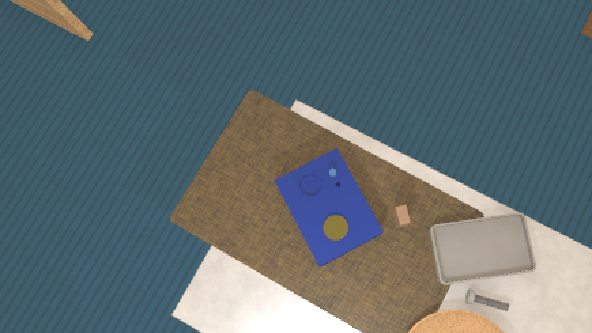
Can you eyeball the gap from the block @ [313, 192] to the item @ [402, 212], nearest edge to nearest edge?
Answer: ~3cm
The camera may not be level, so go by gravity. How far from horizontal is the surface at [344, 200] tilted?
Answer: ~0°
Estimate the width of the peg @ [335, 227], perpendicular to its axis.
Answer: ~5cm
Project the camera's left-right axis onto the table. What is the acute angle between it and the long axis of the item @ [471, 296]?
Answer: ~17°
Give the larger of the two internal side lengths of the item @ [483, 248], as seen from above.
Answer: ~19cm
